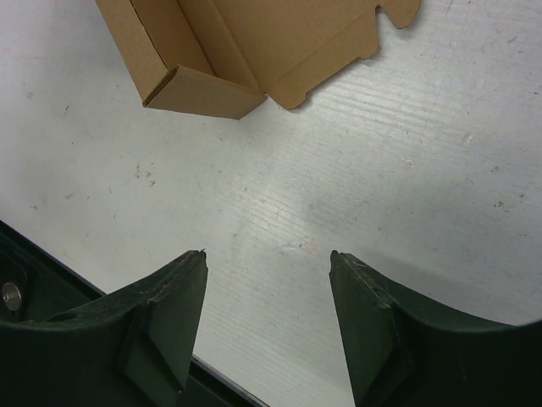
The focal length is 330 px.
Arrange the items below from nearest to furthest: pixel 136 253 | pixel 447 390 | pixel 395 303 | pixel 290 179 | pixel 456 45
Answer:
pixel 447 390
pixel 395 303
pixel 456 45
pixel 290 179
pixel 136 253

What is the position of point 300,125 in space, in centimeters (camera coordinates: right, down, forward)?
(1.9, -4.9, 21.0)

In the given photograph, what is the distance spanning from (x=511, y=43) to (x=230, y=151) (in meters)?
0.168

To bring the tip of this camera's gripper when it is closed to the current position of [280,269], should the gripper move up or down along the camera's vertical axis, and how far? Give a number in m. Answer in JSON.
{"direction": "down", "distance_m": 0.026}

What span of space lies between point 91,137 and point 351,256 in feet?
0.825

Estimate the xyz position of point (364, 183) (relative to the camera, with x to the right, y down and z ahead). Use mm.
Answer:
(57, -11, 199)

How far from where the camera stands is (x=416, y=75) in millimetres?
182

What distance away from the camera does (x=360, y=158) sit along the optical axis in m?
0.198

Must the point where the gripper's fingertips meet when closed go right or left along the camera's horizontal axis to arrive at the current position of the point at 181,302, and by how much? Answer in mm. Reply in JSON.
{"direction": "left", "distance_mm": 25}

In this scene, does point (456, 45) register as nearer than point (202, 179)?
Yes

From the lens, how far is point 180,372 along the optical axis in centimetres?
10.5

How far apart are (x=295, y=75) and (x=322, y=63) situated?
1.7cm

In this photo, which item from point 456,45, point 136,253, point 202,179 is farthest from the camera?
point 136,253

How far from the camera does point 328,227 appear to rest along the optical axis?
21.0 centimetres

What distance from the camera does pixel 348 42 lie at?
19.1 cm

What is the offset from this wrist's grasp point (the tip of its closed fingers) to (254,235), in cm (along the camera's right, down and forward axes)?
(-0.7, 0.4, 8.1)

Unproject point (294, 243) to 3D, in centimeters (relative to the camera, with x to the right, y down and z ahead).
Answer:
(1.6, 2.7, 22.0)

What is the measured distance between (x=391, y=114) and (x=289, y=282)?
123 millimetres

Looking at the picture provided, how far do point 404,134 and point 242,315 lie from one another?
0.163 m

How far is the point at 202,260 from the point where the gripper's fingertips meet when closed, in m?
0.028

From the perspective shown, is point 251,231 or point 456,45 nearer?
point 456,45

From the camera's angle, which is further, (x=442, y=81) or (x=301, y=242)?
(x=301, y=242)

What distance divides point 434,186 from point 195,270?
138mm

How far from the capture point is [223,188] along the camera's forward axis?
0.237 meters

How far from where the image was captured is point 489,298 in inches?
7.03

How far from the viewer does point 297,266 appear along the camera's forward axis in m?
0.221

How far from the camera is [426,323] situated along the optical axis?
0.210 ft
